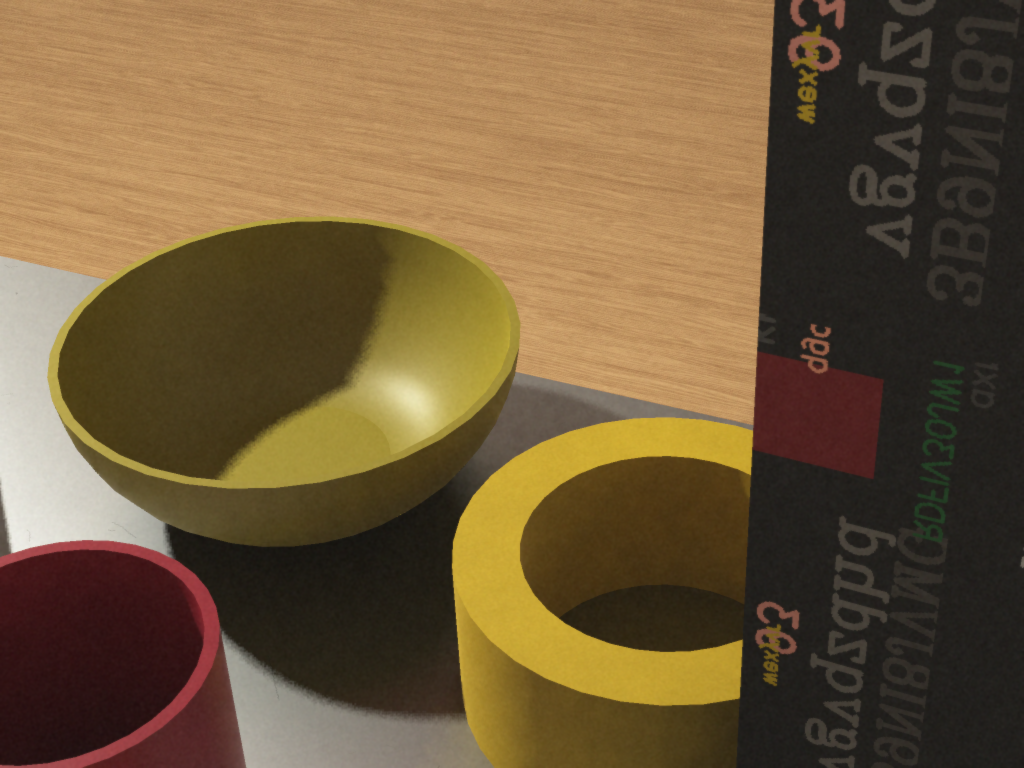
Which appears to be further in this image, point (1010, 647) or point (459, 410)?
point (459, 410)

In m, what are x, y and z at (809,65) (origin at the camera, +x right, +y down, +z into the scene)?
(0.046, -0.049, 0.277)

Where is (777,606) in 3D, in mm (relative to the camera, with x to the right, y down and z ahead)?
(51, 42, 344)

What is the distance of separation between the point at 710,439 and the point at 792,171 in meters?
0.220

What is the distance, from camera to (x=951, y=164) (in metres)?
0.276

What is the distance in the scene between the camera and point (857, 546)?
0.327 m

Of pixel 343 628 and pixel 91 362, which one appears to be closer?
pixel 343 628

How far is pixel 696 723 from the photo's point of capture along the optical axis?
0.427 m

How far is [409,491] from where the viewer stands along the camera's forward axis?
511 millimetres

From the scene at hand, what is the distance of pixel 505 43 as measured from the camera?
2918 millimetres

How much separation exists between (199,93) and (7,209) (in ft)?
1.331

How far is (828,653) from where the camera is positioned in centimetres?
34.5

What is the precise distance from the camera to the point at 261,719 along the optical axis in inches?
19.28

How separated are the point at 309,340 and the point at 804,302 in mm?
328

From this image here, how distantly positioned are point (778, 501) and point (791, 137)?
0.075 m

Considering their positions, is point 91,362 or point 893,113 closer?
point 893,113

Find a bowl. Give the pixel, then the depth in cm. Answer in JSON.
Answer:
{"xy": [287, 376], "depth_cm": 60.5}

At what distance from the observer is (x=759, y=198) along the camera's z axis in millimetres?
2494
